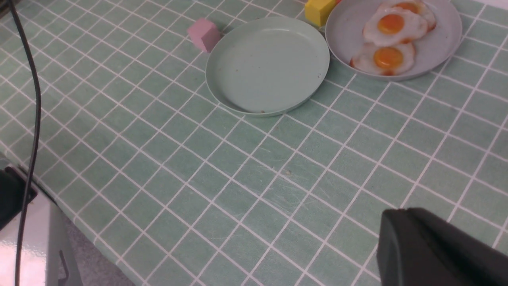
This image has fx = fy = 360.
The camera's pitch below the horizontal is 57°.
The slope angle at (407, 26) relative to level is 3°.
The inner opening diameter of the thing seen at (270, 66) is 18 centimetres.
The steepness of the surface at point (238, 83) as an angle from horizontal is 2°.
